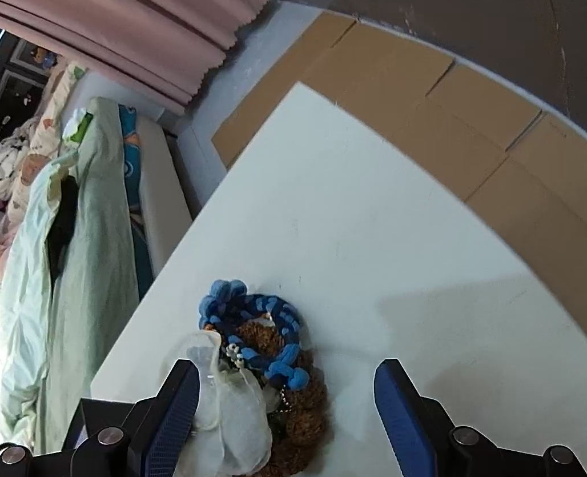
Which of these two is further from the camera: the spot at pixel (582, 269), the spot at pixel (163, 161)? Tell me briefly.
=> The spot at pixel (163, 161), I'd say.
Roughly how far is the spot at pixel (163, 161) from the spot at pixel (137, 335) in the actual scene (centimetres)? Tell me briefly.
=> About 101.8 centimetres apart.
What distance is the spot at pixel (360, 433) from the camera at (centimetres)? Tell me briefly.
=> 14.4 centimetres.
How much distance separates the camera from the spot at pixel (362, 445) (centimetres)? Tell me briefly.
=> Approximately 14.1 centimetres.
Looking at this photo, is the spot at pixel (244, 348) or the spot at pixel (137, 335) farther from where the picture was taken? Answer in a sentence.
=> The spot at pixel (137, 335) is further.
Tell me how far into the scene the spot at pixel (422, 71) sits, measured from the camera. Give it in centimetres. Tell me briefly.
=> Depth: 74.5 centimetres.
